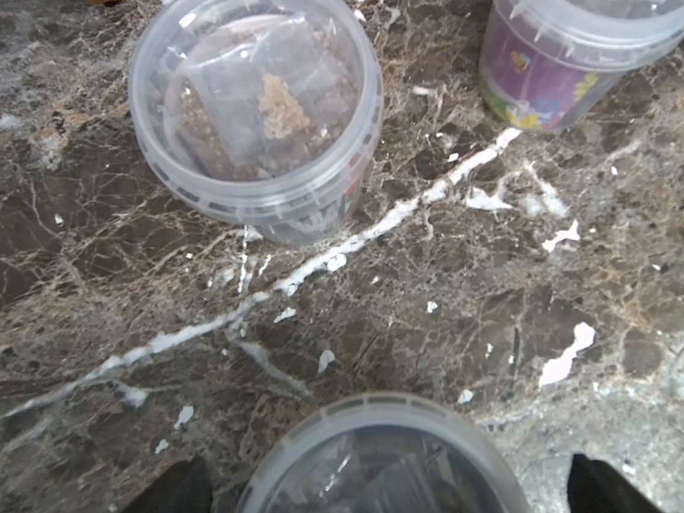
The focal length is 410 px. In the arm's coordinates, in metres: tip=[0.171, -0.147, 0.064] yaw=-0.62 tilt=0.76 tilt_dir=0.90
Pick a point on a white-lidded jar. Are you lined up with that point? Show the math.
White-lidded jar: pixel (256, 83)
Where the gripper would land if lowered vertically: (390, 477)
Offset right in the image ≈ -0.037 m
Offset up in the image ≈ 0.096 m
Image right, in the arm's axes = (cos(yaw), sin(yaw)) = (cos(-0.62), sin(-0.62)) = (0.814, -0.581)
Image up, in the arm's axes = (-sin(yaw), cos(yaw)) = (0.581, 0.814)
Move = offset right × image right + offset up × image up = -0.037 × (0.814, -0.581) + 0.096 × (0.581, 0.814) = (0.026, 0.100) m
Goal = tip + move = (0.171, -0.147) + (0.026, 0.100) = (0.197, -0.047) m
Length of the move = √(0.026² + 0.100²) = 0.103 m
Lined up (within 0.02 m)? 0.103 ≥ 0.02, so no
